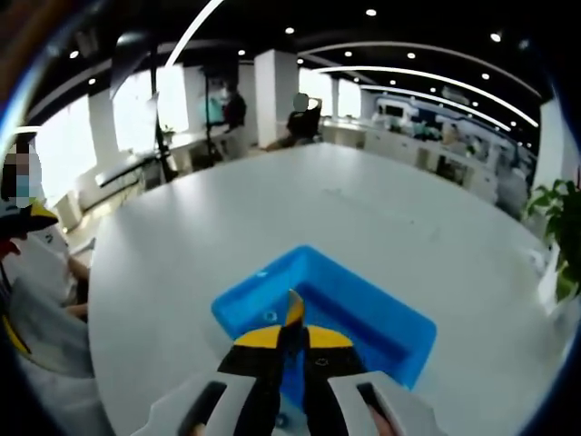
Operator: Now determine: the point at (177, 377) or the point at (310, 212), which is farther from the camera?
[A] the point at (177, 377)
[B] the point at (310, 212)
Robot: B
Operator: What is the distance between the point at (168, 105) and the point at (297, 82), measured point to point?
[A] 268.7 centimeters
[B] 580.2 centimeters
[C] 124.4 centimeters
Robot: A
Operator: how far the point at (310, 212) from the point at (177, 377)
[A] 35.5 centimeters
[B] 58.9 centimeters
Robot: A
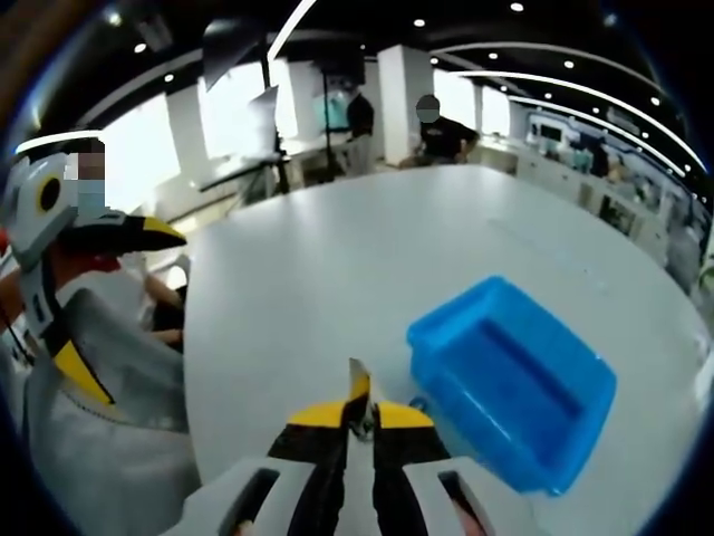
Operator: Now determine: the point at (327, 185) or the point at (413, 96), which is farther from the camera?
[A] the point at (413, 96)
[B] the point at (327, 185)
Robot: A
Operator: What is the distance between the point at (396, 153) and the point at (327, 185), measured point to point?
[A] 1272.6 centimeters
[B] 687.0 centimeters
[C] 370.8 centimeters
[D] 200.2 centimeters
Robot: C
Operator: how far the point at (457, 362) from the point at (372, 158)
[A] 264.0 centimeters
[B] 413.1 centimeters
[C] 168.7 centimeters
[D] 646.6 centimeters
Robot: A
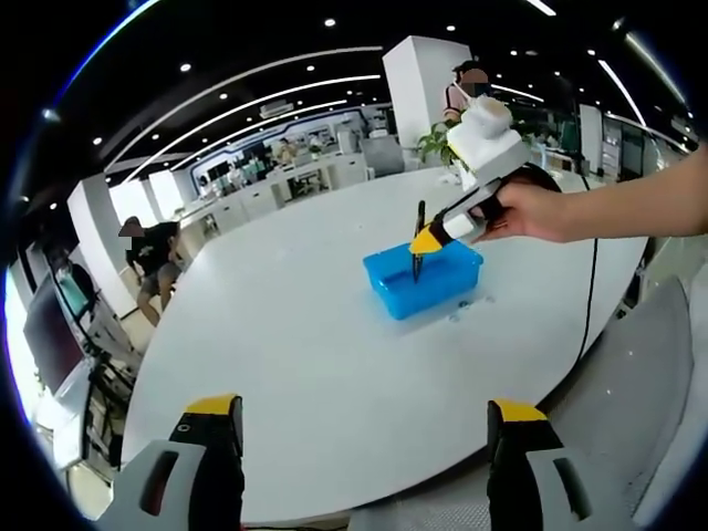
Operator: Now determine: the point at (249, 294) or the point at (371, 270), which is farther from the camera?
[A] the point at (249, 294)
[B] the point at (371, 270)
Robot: A
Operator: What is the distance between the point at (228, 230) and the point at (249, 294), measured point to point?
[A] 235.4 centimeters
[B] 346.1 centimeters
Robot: A
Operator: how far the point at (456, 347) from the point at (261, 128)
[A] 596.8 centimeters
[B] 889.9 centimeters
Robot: A
